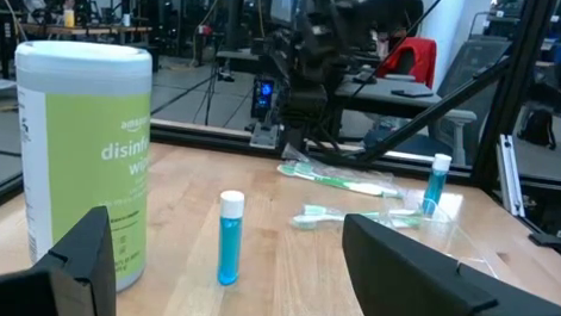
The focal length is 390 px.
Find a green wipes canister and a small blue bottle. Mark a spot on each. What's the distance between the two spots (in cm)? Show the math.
Green wipes canister: pixel (86, 156), depth ≈ 29.5 cm
Small blue bottle: pixel (230, 237), depth ≈ 36.5 cm
Difference in the image plane ≈ 13.4 cm
Depth difference = 36.5 − 29.5 = 7.0 cm
Distance = √(difference in the image plane² + depth difference²) = √(13.4² + 7.0²) = 15.1 cm
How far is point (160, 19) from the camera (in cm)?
494.7
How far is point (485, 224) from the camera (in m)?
0.573
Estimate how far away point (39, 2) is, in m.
4.068
